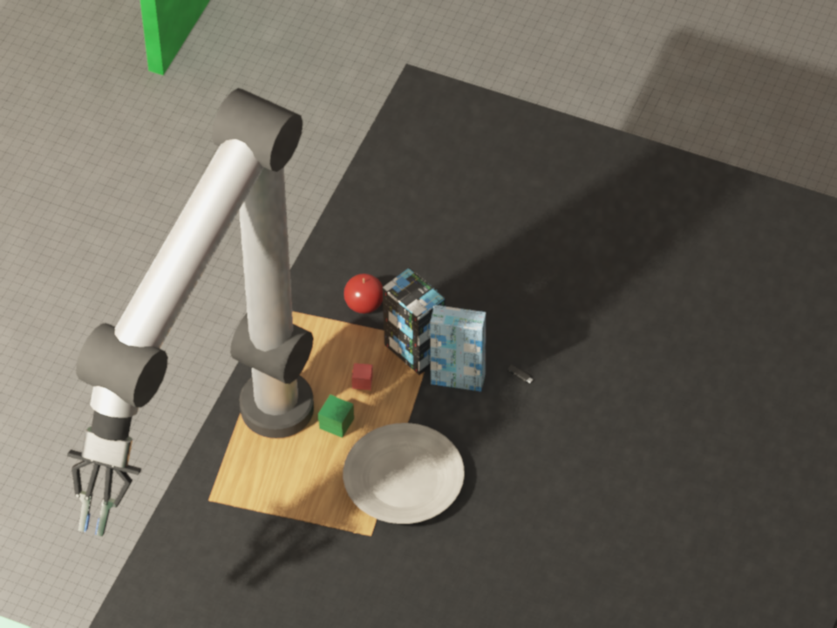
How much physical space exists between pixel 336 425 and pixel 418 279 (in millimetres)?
281

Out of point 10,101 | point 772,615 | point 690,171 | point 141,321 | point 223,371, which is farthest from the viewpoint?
point 10,101

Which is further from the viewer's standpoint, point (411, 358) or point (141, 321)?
point (411, 358)

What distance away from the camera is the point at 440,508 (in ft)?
17.248

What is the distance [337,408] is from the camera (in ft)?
17.552

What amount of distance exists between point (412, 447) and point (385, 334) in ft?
0.723

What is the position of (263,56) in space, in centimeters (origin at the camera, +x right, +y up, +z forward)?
(-33.0, 55.0, 678.8)

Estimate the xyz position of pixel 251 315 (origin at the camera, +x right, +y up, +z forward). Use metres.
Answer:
(-0.271, -0.002, 5.156)

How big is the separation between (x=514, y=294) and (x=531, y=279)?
0.144 feet

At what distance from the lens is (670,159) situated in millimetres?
5728

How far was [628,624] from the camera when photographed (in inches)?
202.55

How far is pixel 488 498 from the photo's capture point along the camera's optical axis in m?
5.293

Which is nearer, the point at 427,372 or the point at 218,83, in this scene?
the point at 427,372

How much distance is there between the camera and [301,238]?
6490 millimetres

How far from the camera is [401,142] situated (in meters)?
5.758

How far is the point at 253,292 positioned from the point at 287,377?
198mm

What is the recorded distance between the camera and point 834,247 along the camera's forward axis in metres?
5.603
